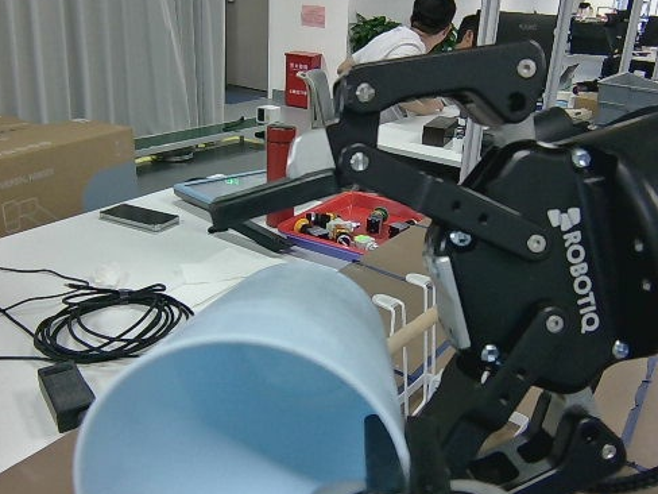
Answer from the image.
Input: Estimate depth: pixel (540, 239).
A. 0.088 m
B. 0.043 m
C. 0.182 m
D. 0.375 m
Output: C
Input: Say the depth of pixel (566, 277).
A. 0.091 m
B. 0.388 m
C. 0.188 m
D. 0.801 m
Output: C
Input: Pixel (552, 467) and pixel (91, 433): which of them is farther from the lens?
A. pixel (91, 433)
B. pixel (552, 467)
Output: B
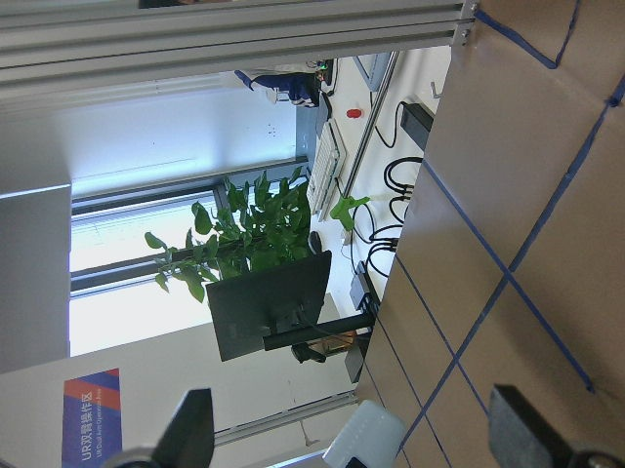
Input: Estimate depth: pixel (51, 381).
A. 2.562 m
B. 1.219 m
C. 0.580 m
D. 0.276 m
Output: A
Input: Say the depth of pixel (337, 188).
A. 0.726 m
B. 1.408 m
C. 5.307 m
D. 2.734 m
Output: B
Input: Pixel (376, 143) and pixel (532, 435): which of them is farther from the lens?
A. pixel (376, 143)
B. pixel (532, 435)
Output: A
